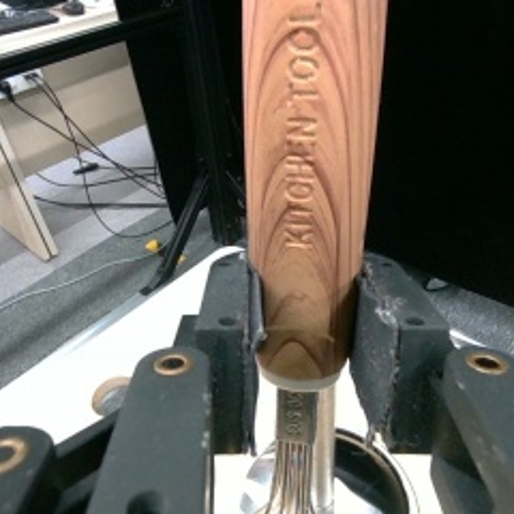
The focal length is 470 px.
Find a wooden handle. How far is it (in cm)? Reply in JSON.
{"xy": [309, 183], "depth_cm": 8.6}
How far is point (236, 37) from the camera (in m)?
1.210
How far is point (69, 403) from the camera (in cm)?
46.5
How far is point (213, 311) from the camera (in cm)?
8.2
